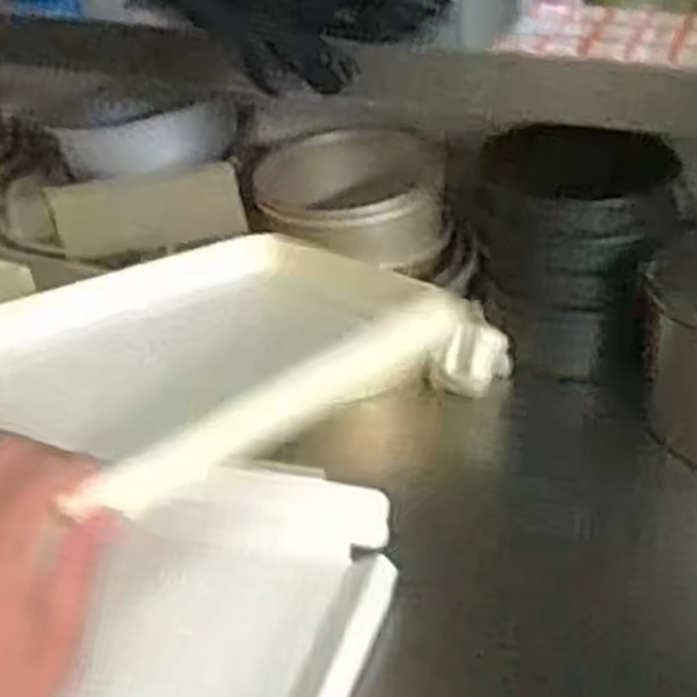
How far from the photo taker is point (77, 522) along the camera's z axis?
0.470m

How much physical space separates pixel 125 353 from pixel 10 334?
0.074 metres

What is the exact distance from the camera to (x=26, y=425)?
0.687 meters

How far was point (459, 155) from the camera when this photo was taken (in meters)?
0.884

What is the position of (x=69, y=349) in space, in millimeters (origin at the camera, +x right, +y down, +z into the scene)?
(-176, -1, 697)

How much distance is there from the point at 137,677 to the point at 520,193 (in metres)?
0.447

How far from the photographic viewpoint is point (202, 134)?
89.0 centimetres

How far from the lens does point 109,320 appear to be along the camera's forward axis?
70.9cm

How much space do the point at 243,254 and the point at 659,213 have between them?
0.318 meters

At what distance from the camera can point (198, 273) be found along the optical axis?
732 millimetres

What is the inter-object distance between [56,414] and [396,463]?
0.283 metres

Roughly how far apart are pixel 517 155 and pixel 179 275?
0.930 ft

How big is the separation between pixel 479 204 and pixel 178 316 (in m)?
0.276

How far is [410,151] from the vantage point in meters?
0.936

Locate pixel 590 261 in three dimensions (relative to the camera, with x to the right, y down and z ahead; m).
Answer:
(0.186, -0.067, 0.802)

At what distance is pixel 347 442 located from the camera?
853 mm

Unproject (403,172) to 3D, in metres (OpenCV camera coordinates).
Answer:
(0.050, -0.160, 0.951)

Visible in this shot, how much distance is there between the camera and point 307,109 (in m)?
0.949
